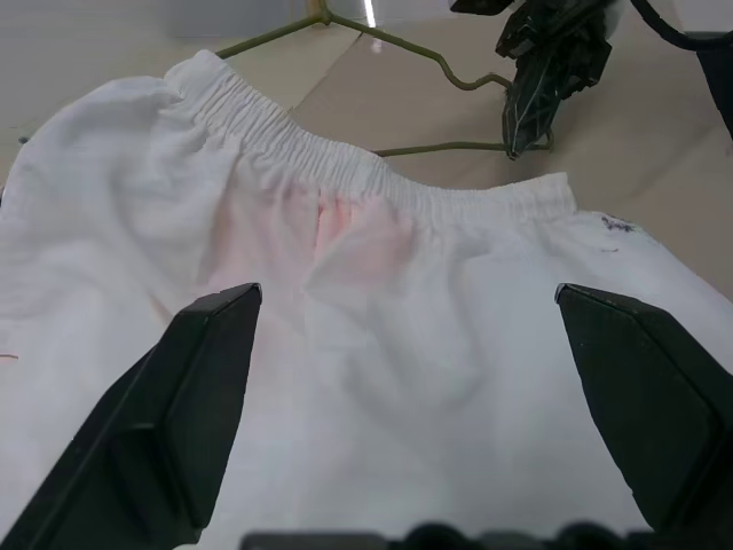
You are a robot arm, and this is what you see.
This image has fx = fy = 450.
[request] Pixel (73, 243) closer than 40 cm to the lens? Yes or no?
[reply] yes
[request] Who's closer to the camera, pixel (32, 305) or pixel (630, 411)?
[reply] It's pixel (630, 411).
[request] Report the depth value at pixel (378, 284). Use centimeters.
[reply] 22.1 cm.
[request] Determine whether pixel (575, 30) is positioned at a distance of less than 59 cm from the camera. Yes or no?
[reply] yes
[request] Depth to pixel (158, 250), please. Use centimeters.
[reply] Approximately 22.1 cm.
[request] What's the camera depth reading for pixel (89, 259)? Use centimeters.
[reply] About 22.1 cm.
